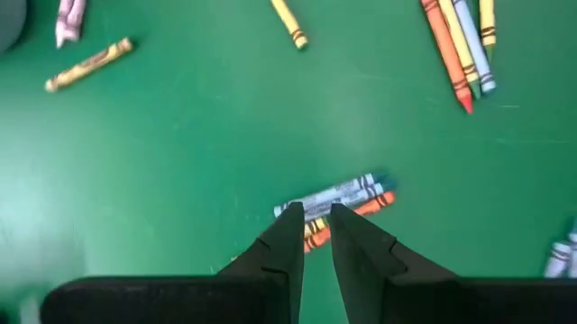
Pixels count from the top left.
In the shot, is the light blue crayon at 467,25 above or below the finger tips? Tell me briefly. The light blue crayon at 467,25 appears above the finger tips in the shot.
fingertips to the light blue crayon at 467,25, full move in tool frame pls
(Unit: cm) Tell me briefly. The gripper should go 11.3cm right, 7.8cm up and 12.8cm forward.
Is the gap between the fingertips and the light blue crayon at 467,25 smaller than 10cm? No.
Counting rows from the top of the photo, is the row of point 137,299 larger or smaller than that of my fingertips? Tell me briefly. The row number is larger for point 137,299.
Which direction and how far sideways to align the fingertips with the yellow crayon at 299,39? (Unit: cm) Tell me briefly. 0.4cm left, more or less.
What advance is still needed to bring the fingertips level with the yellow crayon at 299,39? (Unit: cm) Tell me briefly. Approx. 13.5cm.
